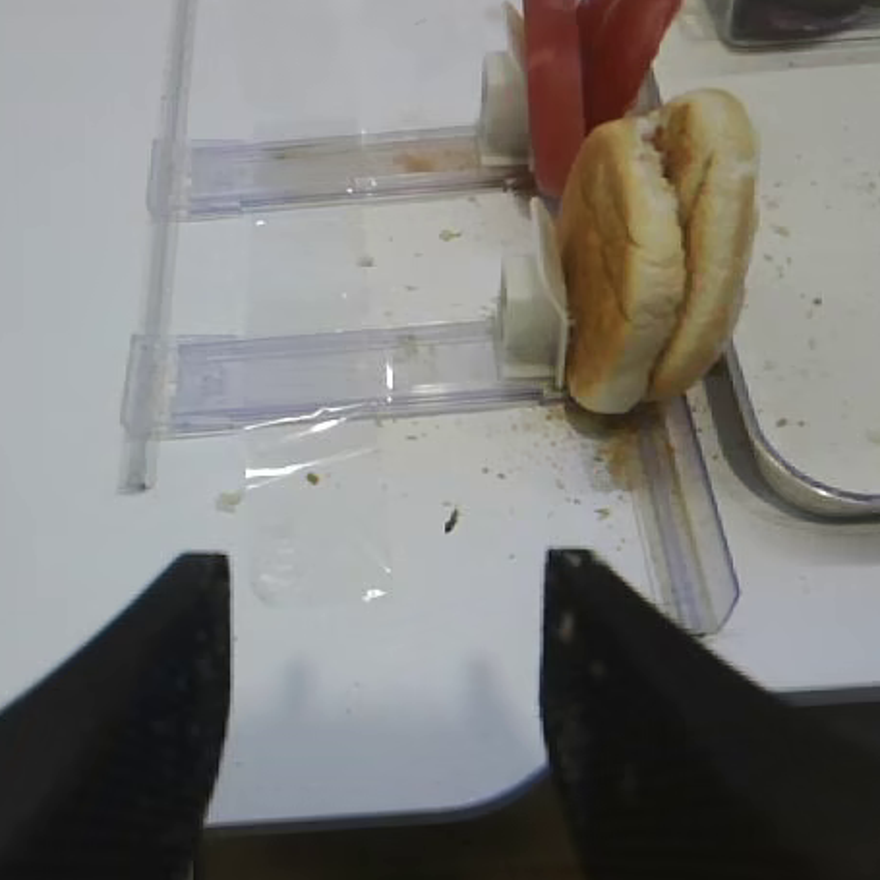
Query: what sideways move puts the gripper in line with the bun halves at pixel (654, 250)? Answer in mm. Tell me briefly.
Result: Best guess: 73 mm right.
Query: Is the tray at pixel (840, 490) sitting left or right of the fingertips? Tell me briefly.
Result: Easy: right.
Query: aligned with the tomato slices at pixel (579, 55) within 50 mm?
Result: nope
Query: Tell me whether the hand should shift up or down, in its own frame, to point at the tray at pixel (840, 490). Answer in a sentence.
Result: For pointing at the tray at pixel (840, 490), the required vertical shift in the gripper's frame is down.
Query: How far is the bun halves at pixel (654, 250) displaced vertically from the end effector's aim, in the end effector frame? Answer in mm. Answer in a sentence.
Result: That's 15 mm up, gripper frame.
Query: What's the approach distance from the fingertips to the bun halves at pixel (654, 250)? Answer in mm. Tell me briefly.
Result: 143 mm in the pointing direction.
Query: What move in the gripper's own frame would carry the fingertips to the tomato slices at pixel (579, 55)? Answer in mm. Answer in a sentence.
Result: Go 68 mm right, 61 mm up and 233 mm forward.
